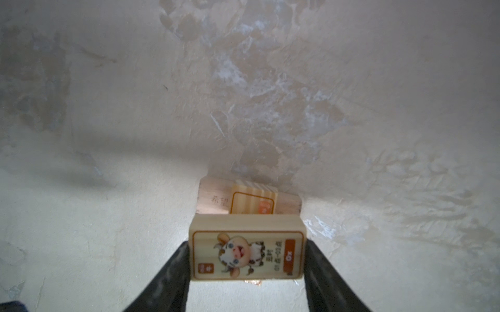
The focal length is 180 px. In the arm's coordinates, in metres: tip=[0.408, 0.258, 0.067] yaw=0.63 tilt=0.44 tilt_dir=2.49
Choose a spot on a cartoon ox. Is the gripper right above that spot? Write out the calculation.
Cartoon ox: at (240, 254)
Spot straight below the gripper: (245, 253)
Offset right in the picture ≈ -0.002 m
Offset up in the picture ≈ 0.003 m
Picture right, in the arm's axes = (cos(yaw), sin(yaw)) = (cos(0.63), sin(0.63)) = (0.808, 0.589)
Picture up, in the arm's axes = (-sin(yaw), cos(yaw)) = (-0.589, 0.808)
Move = offset right × picture right + offset up × picture up = -0.002 × (0.808, 0.589) + 0.003 × (-0.589, 0.808) = (-0.003, 0.001) m
New position = tip + move = (0.408, 0.258) + (-0.003, 0.001) = (0.405, 0.259) m
Distance to move = √((-0.003)² + 0.001²) = 0.003 m
Lined up (within 0.02 m)? 0.003 < 0.02, so yes
